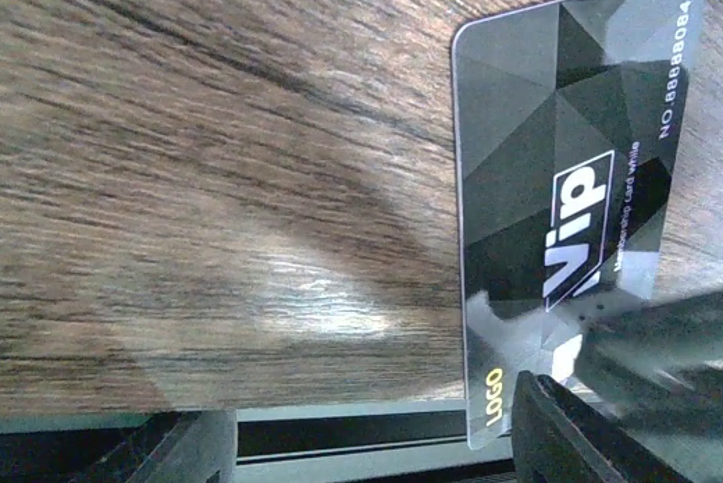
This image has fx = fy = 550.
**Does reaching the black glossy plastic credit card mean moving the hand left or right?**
right

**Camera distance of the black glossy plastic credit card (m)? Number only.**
0.085

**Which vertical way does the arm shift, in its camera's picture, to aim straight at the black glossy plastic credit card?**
up

